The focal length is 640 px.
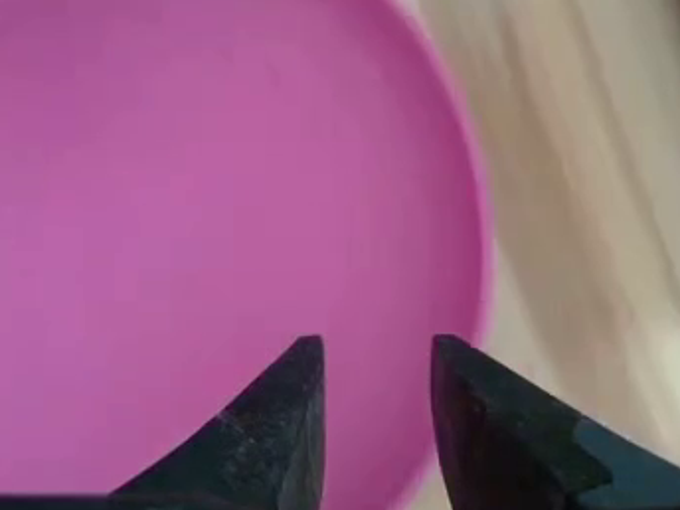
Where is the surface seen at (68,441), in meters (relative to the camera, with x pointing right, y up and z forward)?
(-0.068, -0.046, 0.159)

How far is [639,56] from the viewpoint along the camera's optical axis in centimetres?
20.5

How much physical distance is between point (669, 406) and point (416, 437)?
0.078 m

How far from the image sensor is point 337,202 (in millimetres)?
179

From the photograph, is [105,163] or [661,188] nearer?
[105,163]

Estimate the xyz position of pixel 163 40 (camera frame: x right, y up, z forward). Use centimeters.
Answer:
(-4.9, 6.0, 17.8)

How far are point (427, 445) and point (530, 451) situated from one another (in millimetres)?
106

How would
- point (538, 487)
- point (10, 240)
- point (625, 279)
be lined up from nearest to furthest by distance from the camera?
point (538, 487)
point (10, 240)
point (625, 279)

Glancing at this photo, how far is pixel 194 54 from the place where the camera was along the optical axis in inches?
7.04

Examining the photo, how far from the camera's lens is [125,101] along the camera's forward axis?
17.4cm

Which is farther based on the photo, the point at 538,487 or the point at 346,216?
the point at 346,216

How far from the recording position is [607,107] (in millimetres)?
200

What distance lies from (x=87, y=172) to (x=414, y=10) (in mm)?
106

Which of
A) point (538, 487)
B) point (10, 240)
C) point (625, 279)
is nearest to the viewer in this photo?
point (538, 487)

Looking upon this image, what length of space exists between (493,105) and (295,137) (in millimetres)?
61

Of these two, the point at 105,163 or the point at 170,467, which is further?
the point at 105,163

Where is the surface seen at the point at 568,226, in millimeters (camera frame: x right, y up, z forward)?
(67, 8, 191)

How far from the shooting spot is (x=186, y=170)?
17.5cm

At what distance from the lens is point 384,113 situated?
184 mm

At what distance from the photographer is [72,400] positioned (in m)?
0.161

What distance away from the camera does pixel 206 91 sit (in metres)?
0.178

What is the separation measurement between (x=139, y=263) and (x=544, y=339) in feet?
0.375

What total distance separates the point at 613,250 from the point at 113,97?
0.150m
